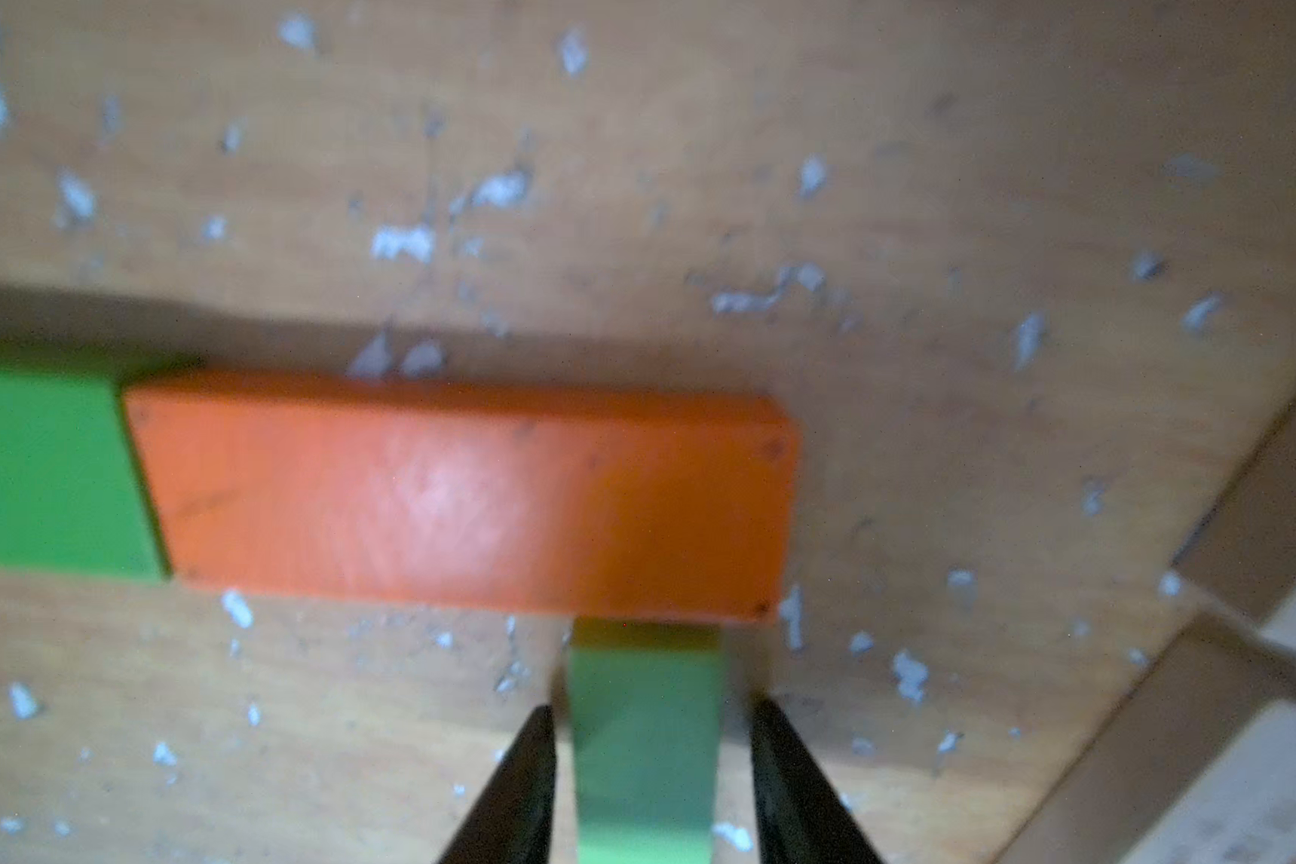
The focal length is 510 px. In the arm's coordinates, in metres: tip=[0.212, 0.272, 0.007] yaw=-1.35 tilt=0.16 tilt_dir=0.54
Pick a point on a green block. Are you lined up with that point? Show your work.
Green block: at (641, 779)
Where the gripper would land: (646, 732)
Offset right in the picture ≈ 0.000 m
Offset up in the picture ≈ 0.000 m
Picture right, in the arm's axes = (cos(yaw), sin(yaw)) = (cos(-1.35), sin(-1.35)) = (0.219, -0.976)
Picture up, in the arm's axes = (-sin(yaw), cos(yaw)) = (0.976, 0.219)
Move = offset right × picture right + offset up × picture up = 0.000 × (0.219, -0.976) + 0.000 × (0.976, 0.219) = (0.000, 0.000) m
New position = tip + move = (0.212, 0.272) + (0.000, 0.000) = (0.212, 0.272) m
Length of the move = √(0.000² + 0.000²) = 0.000 m
Lined up (within 0.02 m)? 0.000 < 0.02, so yes
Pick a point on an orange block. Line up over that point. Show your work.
Orange block: at (458, 498)
Where the gripper would land: (646, 732)
Offset right in the picture ≈ -0.026 m
Offset up in the picture ≈ 0.050 m
Picture right, in the arm's axes = (cos(yaw), sin(yaw)) = (cos(-1.35), sin(-1.35)) = (0.219, -0.976)
Picture up, in the arm's axes = (-sin(yaw), cos(yaw)) = (0.976, 0.219)
Move = offset right × picture right + offset up × picture up = -0.026 × (0.219, -0.976) + 0.050 × (0.976, 0.219) = (0.043, 0.036) m
New position = tip + move = (0.212, 0.272) + (0.043, 0.036) = (0.255, 0.308) m
Length of the move = √(0.043² + 0.036²) = 0.056 m
Lined up before the move (within 0.02 m)? 0.056 ≥ 0.02, so no
